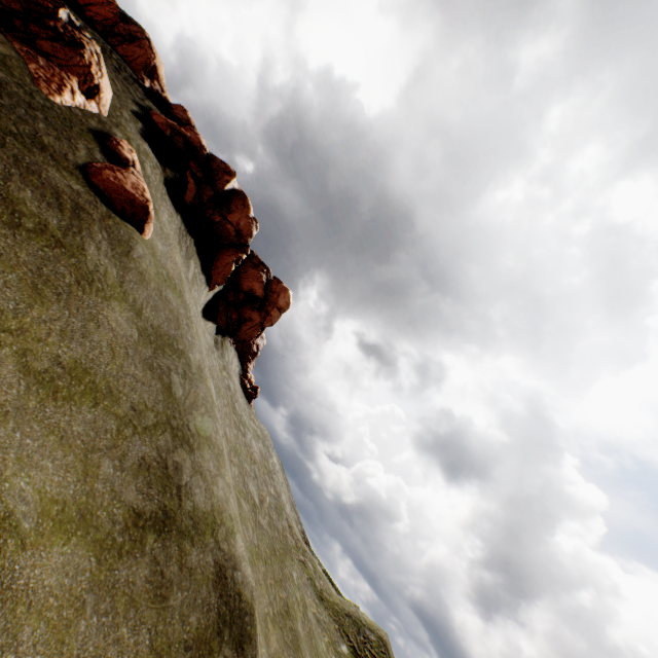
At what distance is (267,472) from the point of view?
28250 millimetres

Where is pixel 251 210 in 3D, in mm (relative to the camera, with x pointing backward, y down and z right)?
(-25094, -9057, -5921)

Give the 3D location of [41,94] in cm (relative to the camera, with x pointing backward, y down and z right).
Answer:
(-1172, -837, -1024)

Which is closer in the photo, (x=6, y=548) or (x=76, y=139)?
(x=6, y=548)

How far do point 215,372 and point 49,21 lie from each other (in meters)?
18.5

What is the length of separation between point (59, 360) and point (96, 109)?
12468 millimetres

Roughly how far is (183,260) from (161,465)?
12572mm

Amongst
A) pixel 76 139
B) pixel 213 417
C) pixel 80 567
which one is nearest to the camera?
pixel 80 567

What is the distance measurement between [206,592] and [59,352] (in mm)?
8868

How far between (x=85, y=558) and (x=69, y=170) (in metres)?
11.5

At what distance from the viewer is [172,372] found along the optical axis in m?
13.6

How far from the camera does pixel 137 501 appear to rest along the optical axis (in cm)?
971

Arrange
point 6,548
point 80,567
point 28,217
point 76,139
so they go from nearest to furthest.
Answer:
point 6,548, point 80,567, point 28,217, point 76,139

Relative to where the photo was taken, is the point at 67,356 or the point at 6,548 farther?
the point at 67,356

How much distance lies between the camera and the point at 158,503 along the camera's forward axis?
34.0 ft

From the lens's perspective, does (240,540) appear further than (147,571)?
Yes

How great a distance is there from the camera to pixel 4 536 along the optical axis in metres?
5.78

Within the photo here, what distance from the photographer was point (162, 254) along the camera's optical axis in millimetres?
15477

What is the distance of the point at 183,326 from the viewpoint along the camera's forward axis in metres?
15.6

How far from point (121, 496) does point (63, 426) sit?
2.70m

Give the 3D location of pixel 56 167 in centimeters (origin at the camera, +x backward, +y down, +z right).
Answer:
(-1038, -511, -861)

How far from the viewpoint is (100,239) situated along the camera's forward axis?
11.0 m

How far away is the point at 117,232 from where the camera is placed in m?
11.9
